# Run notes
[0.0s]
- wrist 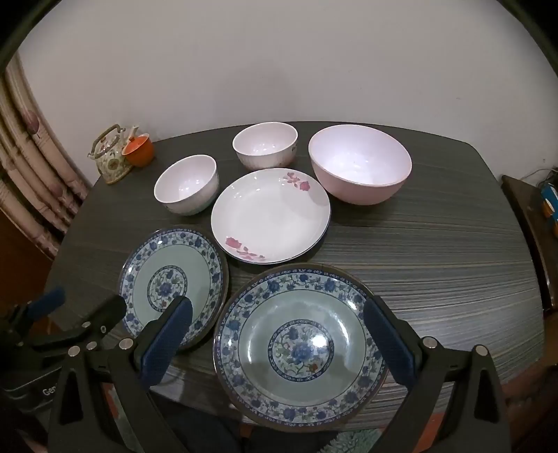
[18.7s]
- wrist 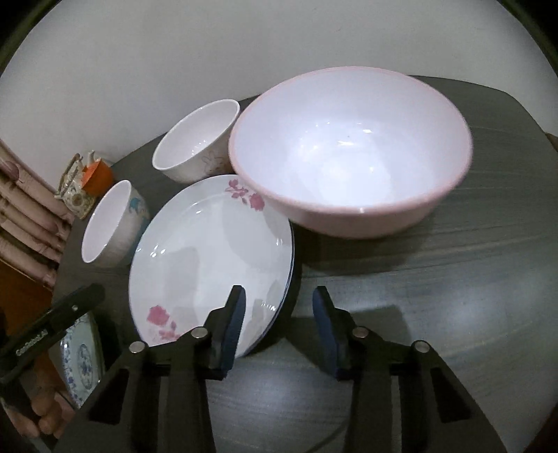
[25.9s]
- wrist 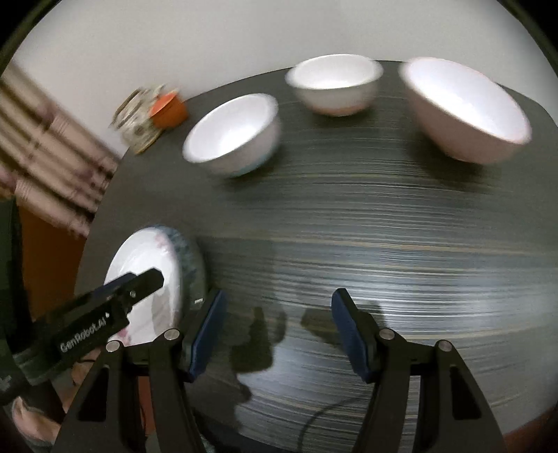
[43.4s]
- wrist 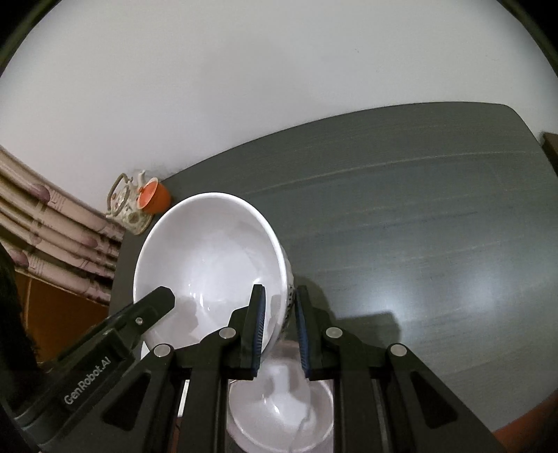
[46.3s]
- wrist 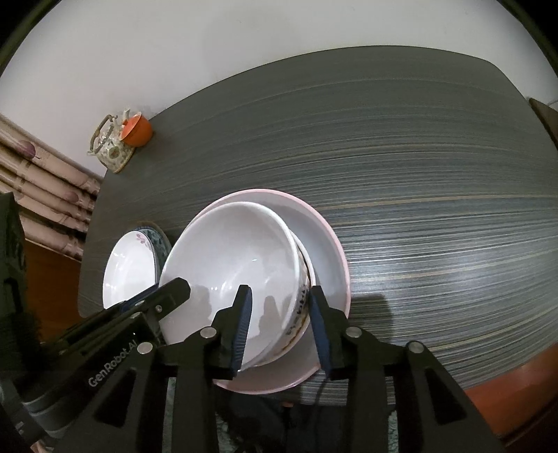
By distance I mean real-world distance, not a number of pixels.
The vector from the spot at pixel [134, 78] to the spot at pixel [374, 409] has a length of 0.660 metres.
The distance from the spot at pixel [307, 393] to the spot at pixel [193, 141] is 0.397 metres.
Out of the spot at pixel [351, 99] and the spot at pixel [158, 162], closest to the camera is the spot at pixel [351, 99].
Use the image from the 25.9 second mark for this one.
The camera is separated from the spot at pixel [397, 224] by 0.170 metres.
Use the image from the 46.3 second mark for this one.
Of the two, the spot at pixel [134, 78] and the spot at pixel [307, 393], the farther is the spot at pixel [134, 78].
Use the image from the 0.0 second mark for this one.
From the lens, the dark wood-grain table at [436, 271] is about 0.238 metres away.
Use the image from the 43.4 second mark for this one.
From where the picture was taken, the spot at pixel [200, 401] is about 0.045 metres away.
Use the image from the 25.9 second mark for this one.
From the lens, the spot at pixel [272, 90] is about 0.318 metres away.
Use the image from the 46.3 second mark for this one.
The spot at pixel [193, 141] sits 0.332 metres from the camera.
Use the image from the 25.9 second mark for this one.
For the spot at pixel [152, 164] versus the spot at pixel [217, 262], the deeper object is the spot at pixel [152, 164].
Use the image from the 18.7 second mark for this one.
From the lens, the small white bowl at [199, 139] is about 0.250 metres away.
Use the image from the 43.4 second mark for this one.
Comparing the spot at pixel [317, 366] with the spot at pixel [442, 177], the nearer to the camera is the spot at pixel [317, 366].
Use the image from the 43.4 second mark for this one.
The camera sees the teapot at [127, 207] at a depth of 0.459 metres.
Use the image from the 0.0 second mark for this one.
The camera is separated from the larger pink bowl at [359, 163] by 0.323 metres.
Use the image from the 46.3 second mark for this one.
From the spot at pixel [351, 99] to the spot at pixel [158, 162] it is 0.356 metres.
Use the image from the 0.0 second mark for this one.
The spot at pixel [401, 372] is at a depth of 0.061 metres.
